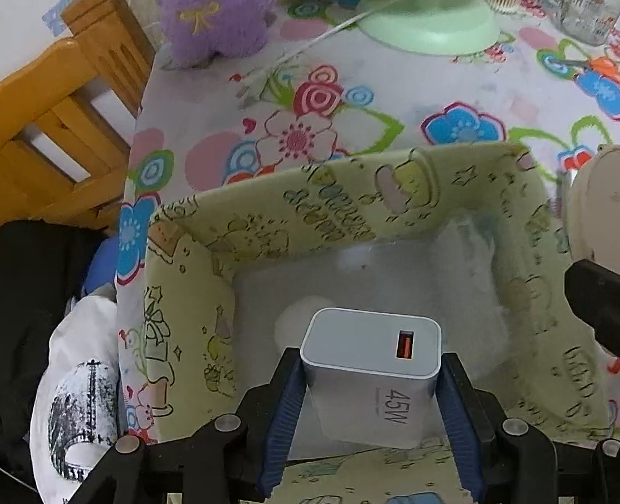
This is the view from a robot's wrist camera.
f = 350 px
how far away is the spot at (528, 481) from the camera in this shot
I need it in centimeters. No need to be exact. Digits only.
Answer: 5
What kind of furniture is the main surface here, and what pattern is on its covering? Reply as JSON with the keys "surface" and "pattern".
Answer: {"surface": "table", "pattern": "colourful flowers"}
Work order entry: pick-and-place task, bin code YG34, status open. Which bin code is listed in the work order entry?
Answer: YG34
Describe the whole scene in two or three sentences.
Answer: A gripper with dark jaws holds a white charger above an open, pale yellow-green box with cartoon drawings on it. The box sits on a table with a bright floral cover, with a purple plush-looking item and a pale green object near the far side. A wooden chair and some dark and white fabric are at the left.
30 centimeters: is the yellow-green fabric box seen at (184, 327) farther than that from the camera? Return a boolean.
Answer: False
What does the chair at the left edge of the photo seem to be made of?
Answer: Wood
